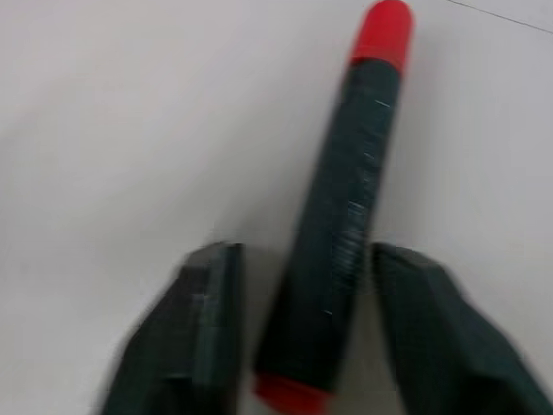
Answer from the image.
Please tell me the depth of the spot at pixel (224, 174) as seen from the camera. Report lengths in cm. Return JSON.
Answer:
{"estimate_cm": 12}
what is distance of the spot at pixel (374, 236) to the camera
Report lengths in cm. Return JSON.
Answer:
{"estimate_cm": 11}
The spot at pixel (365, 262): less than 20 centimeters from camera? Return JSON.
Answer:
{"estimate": true}
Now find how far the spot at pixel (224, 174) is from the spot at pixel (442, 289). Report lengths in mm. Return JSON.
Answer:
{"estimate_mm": 68}
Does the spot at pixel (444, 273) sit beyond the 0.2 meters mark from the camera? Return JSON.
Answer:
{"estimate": false}
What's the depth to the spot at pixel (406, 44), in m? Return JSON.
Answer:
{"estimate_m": 0.12}
